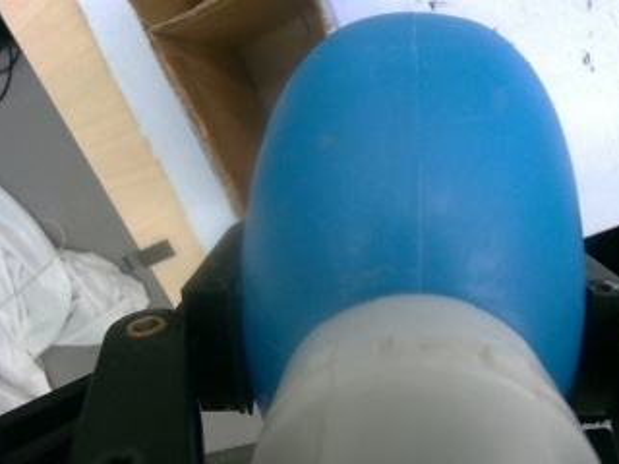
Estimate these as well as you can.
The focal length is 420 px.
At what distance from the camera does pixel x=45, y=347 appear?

It's about 131.7 centimetres away.

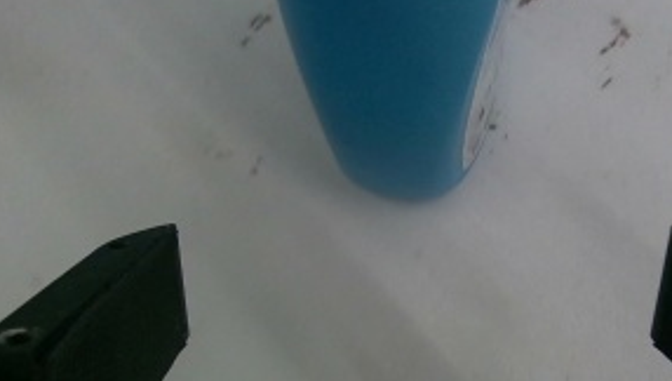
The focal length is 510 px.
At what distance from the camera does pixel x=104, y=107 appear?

It's about 20.3 centimetres away.

